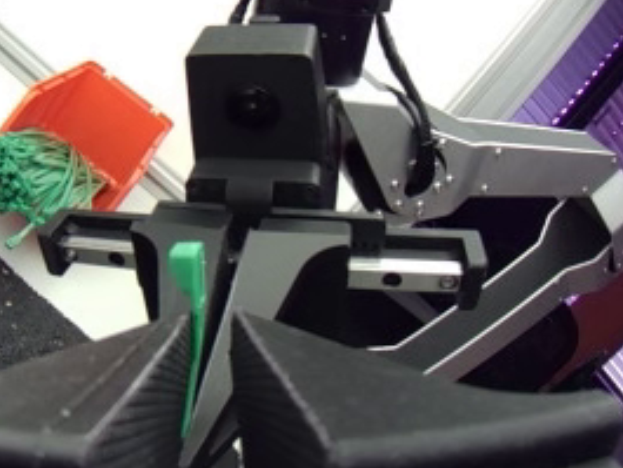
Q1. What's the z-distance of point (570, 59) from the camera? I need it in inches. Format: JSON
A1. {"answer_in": 93.4}

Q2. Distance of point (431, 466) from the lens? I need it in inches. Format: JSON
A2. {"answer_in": 1.6}

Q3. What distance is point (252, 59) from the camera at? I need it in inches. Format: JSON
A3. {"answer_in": 6.4}

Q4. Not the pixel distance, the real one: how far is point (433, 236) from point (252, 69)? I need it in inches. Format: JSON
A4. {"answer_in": 3.3}

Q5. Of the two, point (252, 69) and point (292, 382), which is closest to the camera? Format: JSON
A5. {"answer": "point (292, 382)"}

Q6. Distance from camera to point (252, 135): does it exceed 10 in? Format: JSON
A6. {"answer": false}

